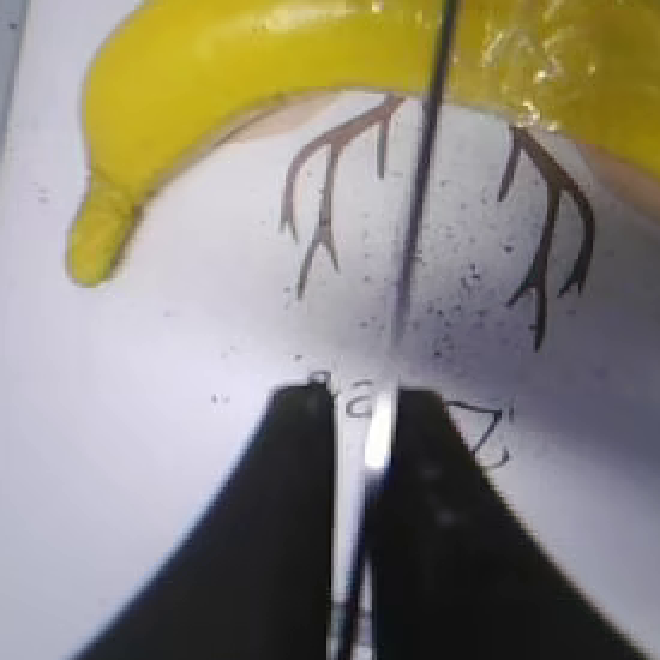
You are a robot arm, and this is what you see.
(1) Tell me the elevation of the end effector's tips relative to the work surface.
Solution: 14.4cm
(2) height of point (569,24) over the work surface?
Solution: 3.8cm
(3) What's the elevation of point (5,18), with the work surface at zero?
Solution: 0.0cm
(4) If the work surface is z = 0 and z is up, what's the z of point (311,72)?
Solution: 3.5cm
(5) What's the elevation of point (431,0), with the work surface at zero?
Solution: 3.9cm
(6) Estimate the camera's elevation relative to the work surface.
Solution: 26.3cm
